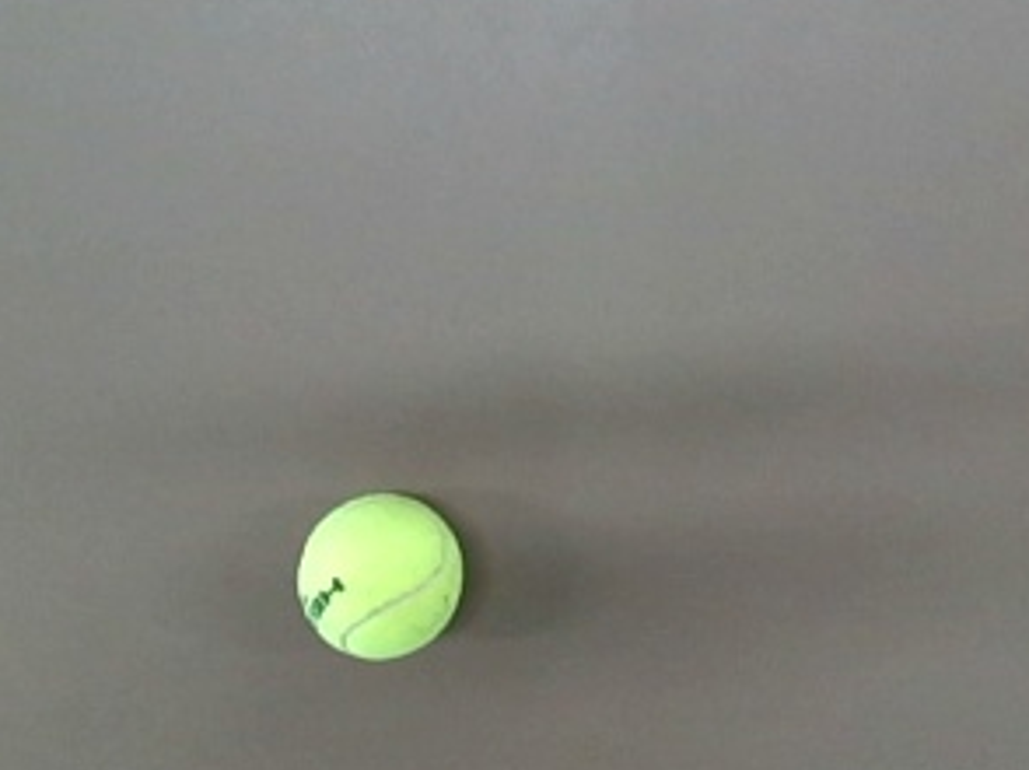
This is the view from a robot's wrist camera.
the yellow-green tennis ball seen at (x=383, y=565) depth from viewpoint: 54 centimeters
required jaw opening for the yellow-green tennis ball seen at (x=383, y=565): 6 centimeters
